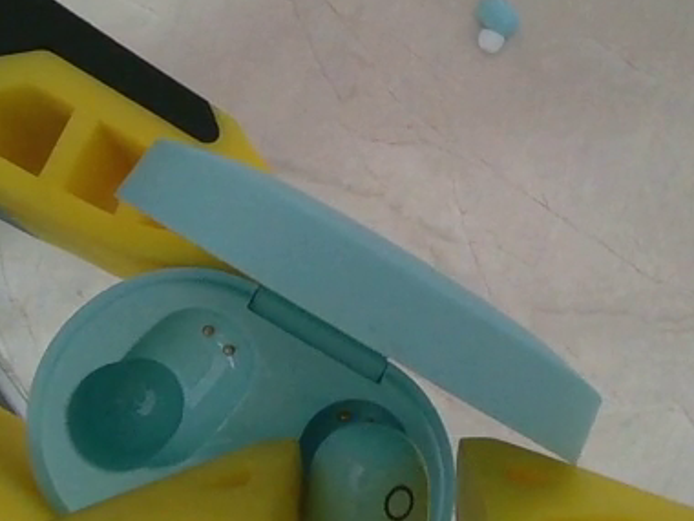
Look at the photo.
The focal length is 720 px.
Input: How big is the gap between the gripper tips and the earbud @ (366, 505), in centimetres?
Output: 0.9 cm from the fingertips.
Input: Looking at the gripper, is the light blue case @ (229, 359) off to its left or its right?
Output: The answer is left.
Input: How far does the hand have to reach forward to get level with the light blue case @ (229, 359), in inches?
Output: Still 0.4 in.
